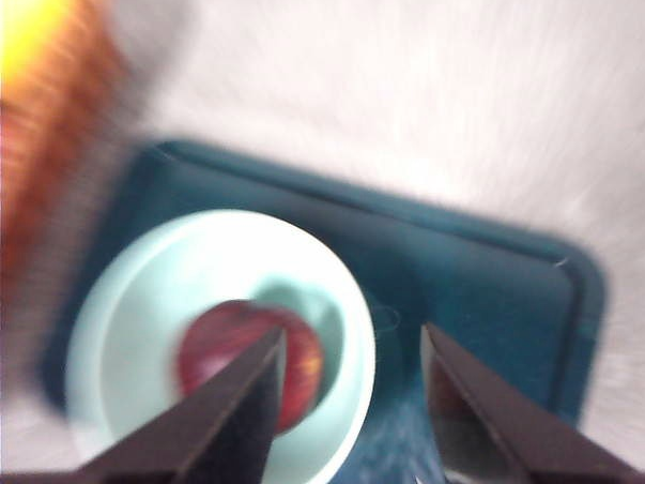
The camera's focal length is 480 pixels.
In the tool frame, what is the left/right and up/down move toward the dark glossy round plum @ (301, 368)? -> 2.1 centimeters left, then 5.4 centimeters down
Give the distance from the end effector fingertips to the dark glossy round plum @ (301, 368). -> Approximately 8.2 centimeters
